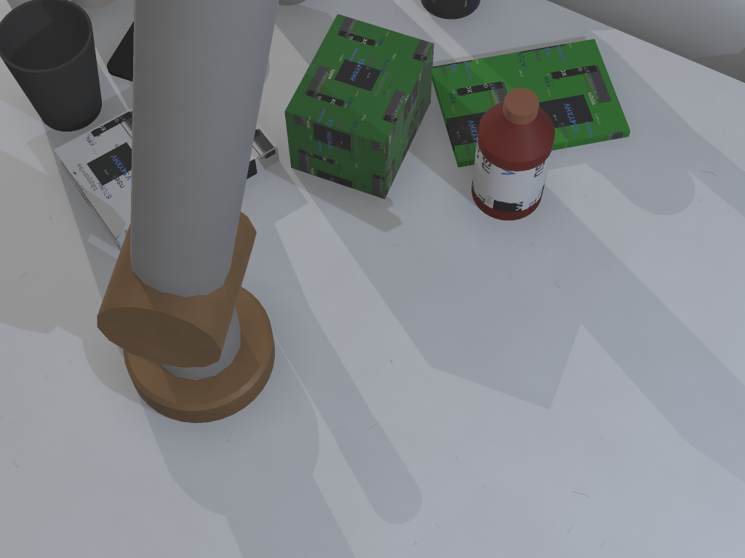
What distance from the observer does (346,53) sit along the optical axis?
1115 mm

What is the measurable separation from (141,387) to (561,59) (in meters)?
0.54

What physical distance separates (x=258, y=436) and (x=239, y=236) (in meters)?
0.20

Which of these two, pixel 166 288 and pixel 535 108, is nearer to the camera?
pixel 166 288

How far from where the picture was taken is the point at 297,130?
1.10m

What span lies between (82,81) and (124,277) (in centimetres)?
30.9

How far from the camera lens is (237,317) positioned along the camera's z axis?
1.02 metres

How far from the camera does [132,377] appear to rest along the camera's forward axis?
102.2 centimetres

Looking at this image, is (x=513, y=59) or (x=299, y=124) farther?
(x=513, y=59)

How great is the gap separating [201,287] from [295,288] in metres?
0.23

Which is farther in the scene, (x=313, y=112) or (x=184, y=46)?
(x=313, y=112)

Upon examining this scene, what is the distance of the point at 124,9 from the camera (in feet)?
4.15

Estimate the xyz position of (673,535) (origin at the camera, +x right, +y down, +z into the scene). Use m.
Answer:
(0.249, 0.212, 0.986)

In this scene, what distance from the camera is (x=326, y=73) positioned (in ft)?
3.62

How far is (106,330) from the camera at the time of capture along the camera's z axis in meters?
0.92

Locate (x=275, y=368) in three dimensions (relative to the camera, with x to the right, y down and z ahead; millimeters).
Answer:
(-86, 80, 1061)

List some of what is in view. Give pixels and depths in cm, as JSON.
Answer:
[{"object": "cup", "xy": [51, 46], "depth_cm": 117.3}, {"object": "box", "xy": [359, 105], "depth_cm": 108.6}]

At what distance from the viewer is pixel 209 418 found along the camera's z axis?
1.03 m
